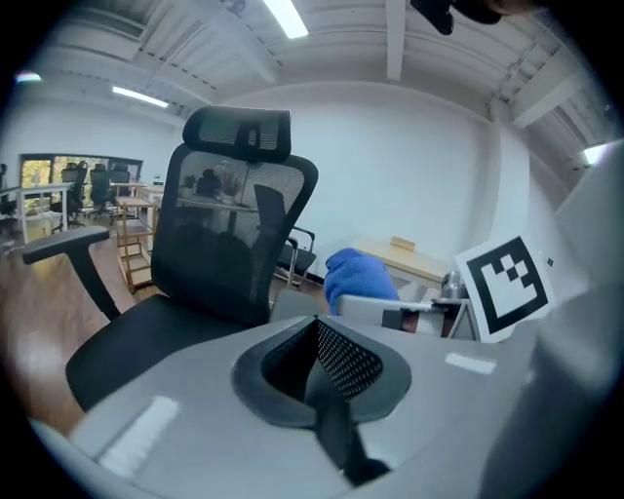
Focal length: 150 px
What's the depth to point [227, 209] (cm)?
38.6 cm
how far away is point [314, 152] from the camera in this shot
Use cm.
162.1 cm
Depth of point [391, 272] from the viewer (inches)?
25.2 in
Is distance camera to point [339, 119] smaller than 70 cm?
no
